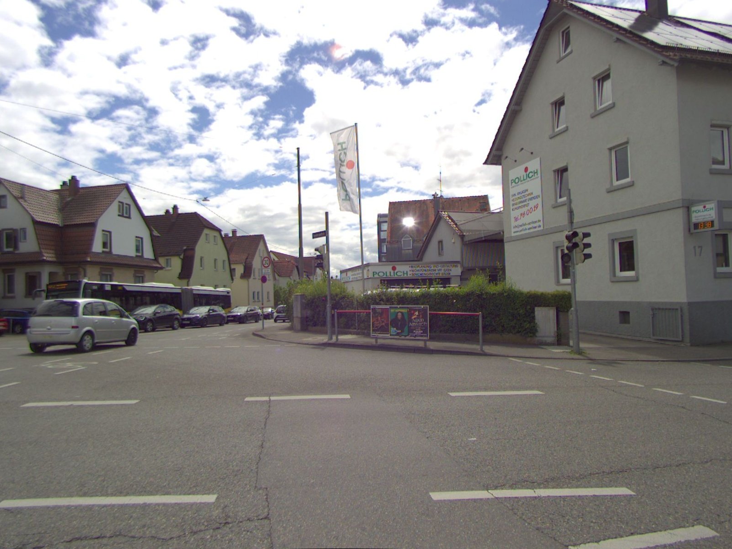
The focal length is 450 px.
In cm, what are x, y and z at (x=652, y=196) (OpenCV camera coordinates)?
(915, -242, 1485)

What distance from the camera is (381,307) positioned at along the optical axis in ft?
44.8

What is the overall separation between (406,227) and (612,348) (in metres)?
41.6

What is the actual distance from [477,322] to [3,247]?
109 feet

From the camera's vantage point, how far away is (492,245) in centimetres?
2751

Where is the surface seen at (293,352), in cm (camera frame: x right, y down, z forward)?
(-194, 197, 1183)

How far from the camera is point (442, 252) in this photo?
28829mm

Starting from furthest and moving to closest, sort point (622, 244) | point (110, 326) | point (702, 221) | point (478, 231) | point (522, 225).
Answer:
point (478, 231) → point (522, 225) → point (622, 244) → point (110, 326) → point (702, 221)

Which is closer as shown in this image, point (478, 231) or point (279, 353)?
point (279, 353)

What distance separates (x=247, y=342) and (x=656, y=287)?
13.3 metres

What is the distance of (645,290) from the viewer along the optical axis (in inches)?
595

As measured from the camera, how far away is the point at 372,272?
25.4 meters

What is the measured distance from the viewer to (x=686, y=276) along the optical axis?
14081 millimetres

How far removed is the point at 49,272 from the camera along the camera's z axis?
31.6 meters

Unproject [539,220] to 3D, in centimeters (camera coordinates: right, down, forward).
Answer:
(753, -227, 1998)

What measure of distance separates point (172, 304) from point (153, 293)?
4.83ft

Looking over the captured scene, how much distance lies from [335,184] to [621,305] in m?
15.5

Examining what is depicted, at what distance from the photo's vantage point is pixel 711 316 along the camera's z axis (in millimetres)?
14209

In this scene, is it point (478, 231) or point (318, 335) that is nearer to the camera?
point (318, 335)

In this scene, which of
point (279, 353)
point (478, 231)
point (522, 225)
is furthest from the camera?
point (478, 231)

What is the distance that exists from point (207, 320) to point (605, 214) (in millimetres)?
24432

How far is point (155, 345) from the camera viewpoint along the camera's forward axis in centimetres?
1401

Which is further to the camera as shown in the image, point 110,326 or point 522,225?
point 522,225
